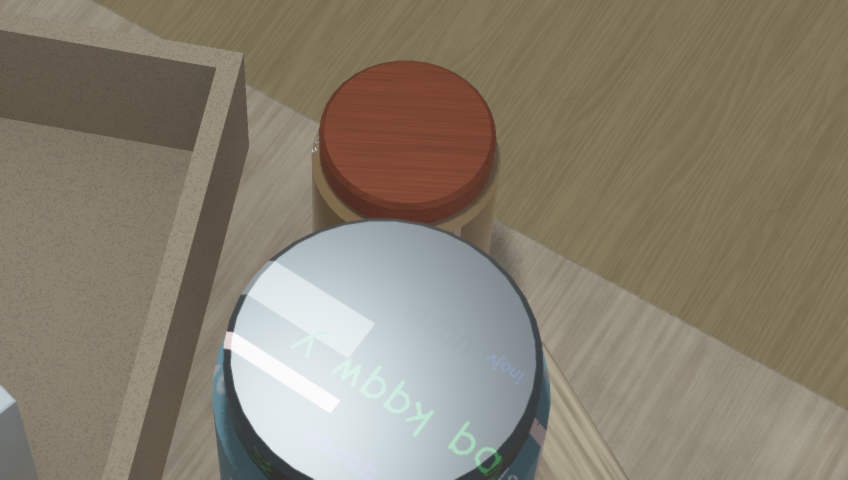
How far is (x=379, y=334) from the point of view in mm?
523

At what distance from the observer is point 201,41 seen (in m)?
1.792

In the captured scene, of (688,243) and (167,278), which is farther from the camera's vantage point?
(688,243)

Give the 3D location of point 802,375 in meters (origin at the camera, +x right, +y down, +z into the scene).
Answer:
(0.291, 0.104, 1.661)

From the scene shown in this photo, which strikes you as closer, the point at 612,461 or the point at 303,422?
the point at 303,422

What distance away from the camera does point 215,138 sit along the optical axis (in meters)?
0.899

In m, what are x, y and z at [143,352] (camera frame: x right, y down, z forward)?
(-0.110, 0.044, 0.849)

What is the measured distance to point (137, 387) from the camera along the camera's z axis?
2.762 ft

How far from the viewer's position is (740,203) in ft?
5.691

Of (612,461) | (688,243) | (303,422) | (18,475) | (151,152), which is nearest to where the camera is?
(303,422)

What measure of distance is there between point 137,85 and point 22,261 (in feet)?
0.304

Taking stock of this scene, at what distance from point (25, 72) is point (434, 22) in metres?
0.888

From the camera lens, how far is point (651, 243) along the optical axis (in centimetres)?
171.3

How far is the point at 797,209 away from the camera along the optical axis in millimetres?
1734

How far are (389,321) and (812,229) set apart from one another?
1.242m

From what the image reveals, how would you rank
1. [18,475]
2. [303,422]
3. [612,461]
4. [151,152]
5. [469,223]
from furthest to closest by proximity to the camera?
[151,152], [18,475], [469,223], [612,461], [303,422]

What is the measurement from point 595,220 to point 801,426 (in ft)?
2.625

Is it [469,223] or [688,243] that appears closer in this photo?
[469,223]

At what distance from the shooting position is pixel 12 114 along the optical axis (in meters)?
0.981

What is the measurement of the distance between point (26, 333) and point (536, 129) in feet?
2.889

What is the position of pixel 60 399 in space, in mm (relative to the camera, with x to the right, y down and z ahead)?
(-154, 68, 917)

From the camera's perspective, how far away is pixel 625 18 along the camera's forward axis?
1.820 meters

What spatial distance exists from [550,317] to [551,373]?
275 mm
